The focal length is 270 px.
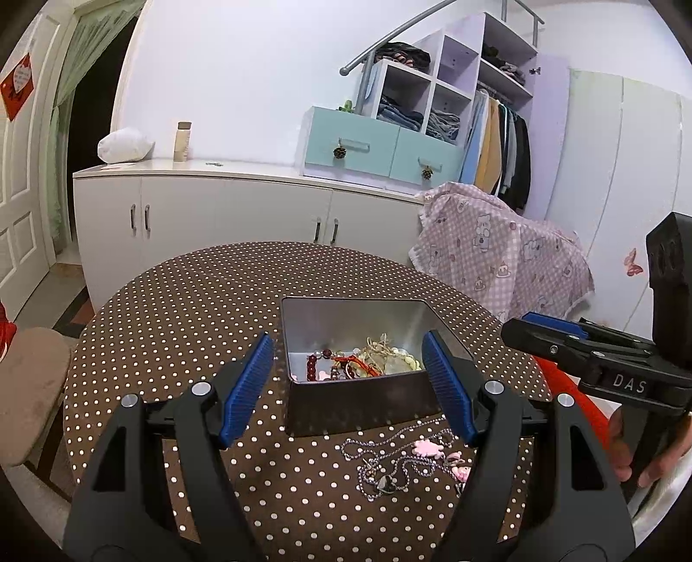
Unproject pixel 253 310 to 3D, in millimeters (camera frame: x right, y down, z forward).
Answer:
(-109, 50, 293)

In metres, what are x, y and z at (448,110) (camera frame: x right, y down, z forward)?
(0.538, -0.839, 1.176)

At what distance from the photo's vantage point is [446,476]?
0.15m

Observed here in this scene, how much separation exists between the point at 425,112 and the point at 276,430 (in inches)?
49.13

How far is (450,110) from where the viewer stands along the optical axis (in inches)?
46.01

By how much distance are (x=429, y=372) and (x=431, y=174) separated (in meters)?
1.17

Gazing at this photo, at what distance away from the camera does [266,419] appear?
0.17m

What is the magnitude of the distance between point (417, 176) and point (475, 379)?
1173mm

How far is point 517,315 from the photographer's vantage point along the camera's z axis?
86.8 centimetres

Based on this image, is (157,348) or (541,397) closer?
(157,348)

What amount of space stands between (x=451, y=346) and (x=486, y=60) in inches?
61.78

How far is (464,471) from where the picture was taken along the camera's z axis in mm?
144

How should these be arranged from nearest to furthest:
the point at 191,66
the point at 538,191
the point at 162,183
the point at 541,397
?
1. the point at 541,397
2. the point at 162,183
3. the point at 191,66
4. the point at 538,191

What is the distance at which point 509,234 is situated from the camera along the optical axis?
741mm

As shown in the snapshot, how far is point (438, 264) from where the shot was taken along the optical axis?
43.31 inches

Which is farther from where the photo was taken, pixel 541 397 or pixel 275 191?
pixel 275 191

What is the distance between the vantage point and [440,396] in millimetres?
87

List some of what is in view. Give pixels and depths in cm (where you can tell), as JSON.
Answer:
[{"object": "round brown polka-dot table", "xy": [173, 311], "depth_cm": 25.0}, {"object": "silver chain necklace", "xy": [402, 463]}, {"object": "open metal tin", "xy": [359, 407], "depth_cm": 16.3}, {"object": "white cabinet", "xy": [216, 208], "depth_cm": 87.1}, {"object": "padded stool", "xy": [30, 389]}]
